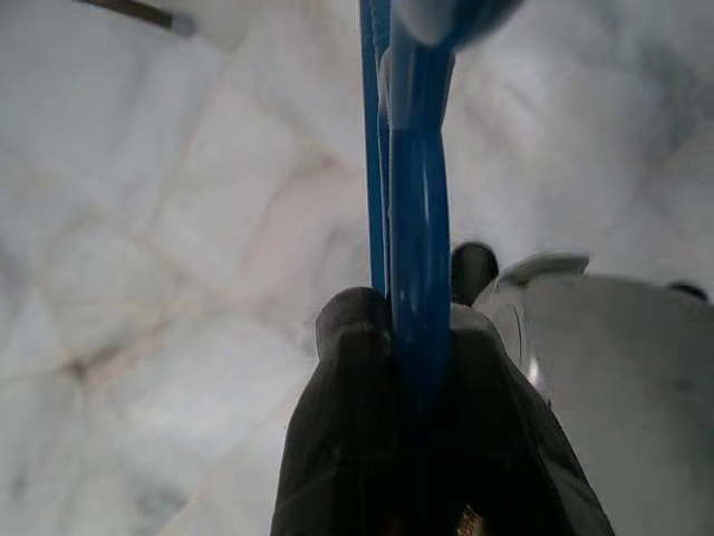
closest to cam between the point at (x=484, y=385) and the point at (x=498, y=68)?
the point at (x=484, y=385)
Measured from the camera, is the point at (x=199, y=401) farther than the point at (x=505, y=364)?
yep
What's the z-distance of the point at (x=251, y=41) from the camera (centimetres)? No need to be exact.
62 centimeters
please estimate depth for the point at (x=222, y=514)
Report lengths in centimetres. No need to be exact.
69 centimeters
What's the camera depth reading for the point at (x=150, y=114) (centimetres)? No need to be exact.
65 centimeters
